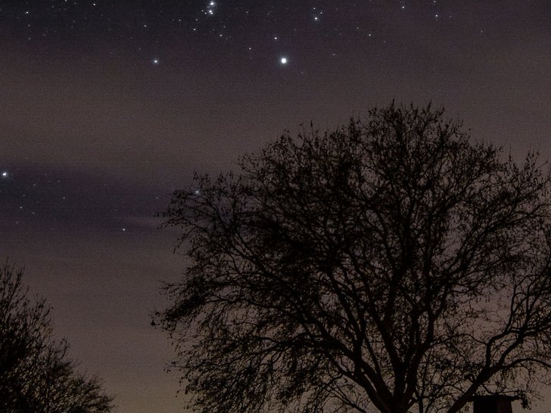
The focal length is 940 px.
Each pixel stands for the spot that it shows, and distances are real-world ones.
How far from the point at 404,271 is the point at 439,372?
137 inches

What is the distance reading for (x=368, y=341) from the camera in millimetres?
29449

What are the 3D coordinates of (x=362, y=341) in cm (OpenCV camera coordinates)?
(274, 425, 2928)

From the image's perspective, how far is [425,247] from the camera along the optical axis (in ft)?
96.0

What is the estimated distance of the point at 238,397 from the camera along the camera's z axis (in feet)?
92.9

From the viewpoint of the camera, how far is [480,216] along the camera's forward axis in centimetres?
2915

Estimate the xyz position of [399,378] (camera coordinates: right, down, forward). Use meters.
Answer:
(3.93, 5.46, 29.40)

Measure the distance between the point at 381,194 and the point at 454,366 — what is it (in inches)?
235

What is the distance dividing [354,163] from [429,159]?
2.43m

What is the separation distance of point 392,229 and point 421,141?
3.01 m

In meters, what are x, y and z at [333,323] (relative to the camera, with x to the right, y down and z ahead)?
(1.81, 3.61, 28.87)

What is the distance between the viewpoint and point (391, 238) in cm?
2949

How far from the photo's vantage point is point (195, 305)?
95.7 ft

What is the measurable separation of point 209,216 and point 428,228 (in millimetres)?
6871

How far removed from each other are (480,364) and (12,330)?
560 inches

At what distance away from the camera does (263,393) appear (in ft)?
93.2

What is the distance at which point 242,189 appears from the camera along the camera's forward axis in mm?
29434

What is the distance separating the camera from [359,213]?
29.0 m
